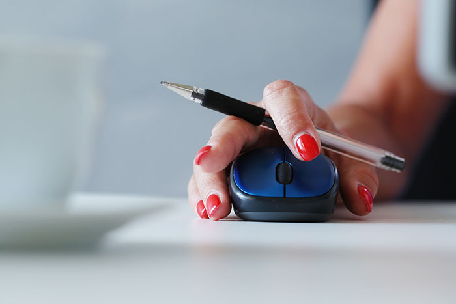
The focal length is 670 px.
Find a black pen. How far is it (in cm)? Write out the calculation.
Pixel: (266, 120)
Edges: (162, 83), (404, 165)
Apparent size = sqrt((404 - 162)**2 + (165 - 83)**2) = 256 px
Real size ~ 14.6 cm
Depth = focal length * real size / apparent size = 670 * 14.6 / 256 = 38.2 cm
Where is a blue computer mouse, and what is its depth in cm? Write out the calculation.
Pixel: (283, 187)
Edges: (230, 181), (336, 191)
Apparent size = sqrt((336 - 230)**2 + (191 - 181)**2) = 106 px
Real size ~ 5.4 cm
Depth = focal length * real size / apparent size = 670 * 5.4 / 106 = 34.1 cm
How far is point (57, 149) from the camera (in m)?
0.248
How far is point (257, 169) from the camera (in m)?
0.347
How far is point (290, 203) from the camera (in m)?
0.336
